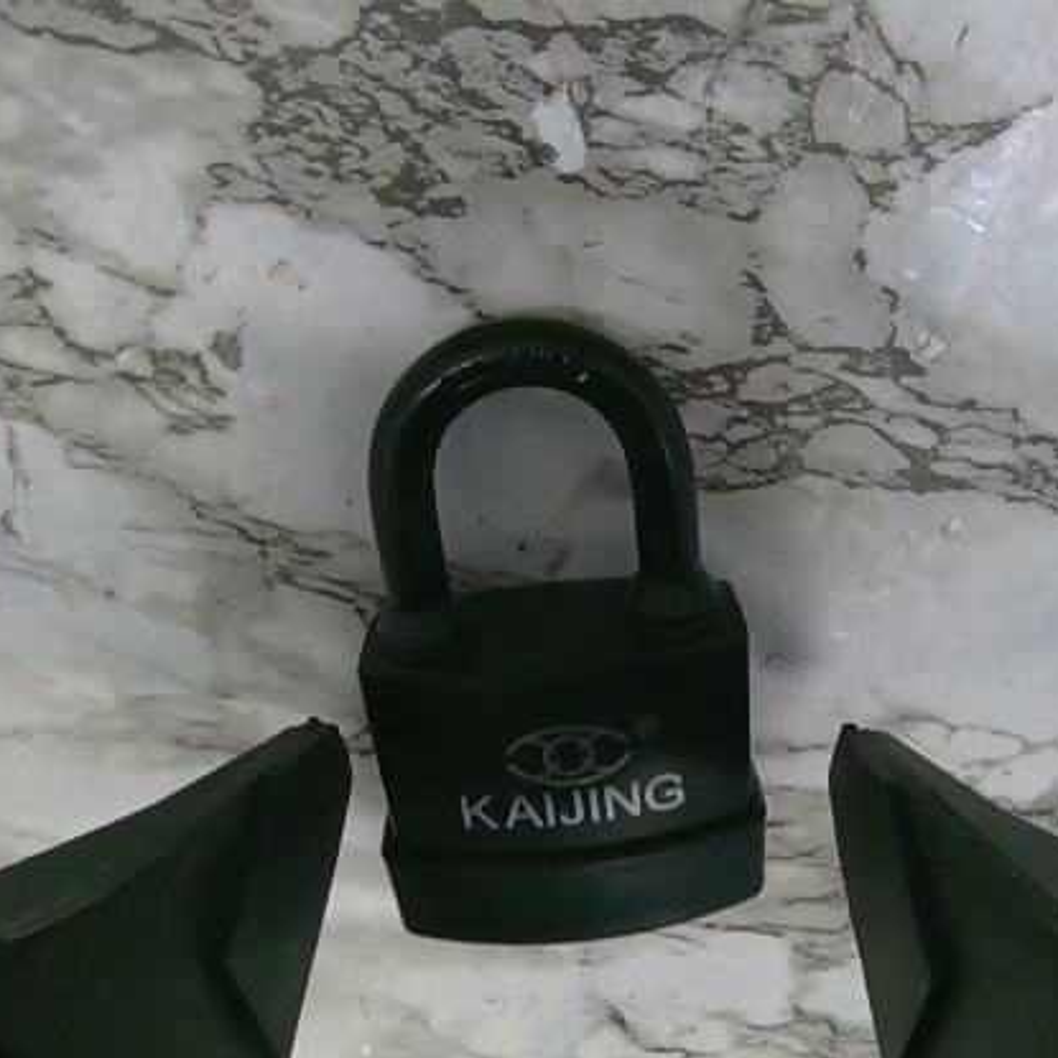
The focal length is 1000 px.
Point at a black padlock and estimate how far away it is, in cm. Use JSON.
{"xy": [559, 725], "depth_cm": 13.2}
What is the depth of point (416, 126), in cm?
11.5
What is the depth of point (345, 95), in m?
0.11
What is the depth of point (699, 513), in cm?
14.6
